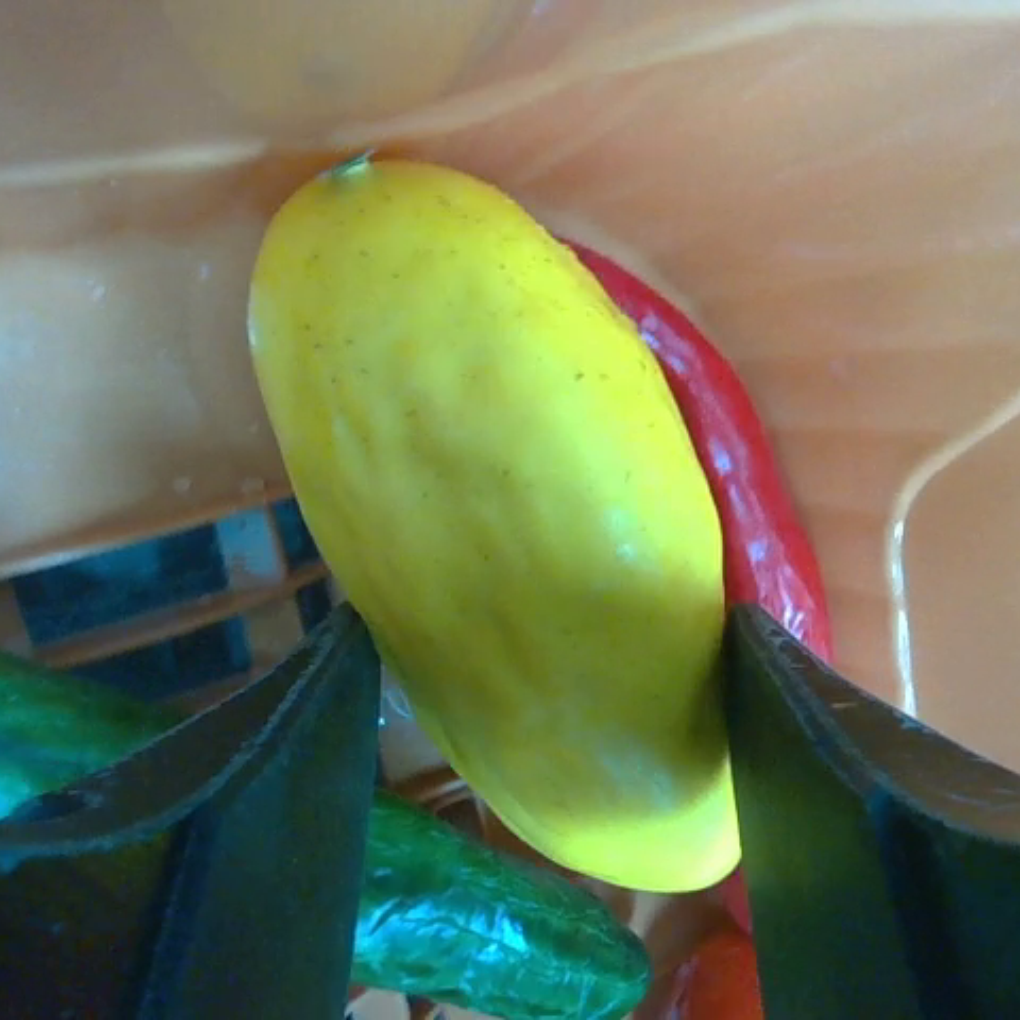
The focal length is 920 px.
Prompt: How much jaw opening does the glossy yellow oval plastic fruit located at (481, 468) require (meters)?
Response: Around 0.052 meters across.

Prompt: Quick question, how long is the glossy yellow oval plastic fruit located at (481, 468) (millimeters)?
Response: It comes to about 114 millimeters.

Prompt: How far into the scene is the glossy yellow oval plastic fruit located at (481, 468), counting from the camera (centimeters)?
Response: The camera is 11.5 centimeters from the glossy yellow oval plastic fruit located at (481, 468).

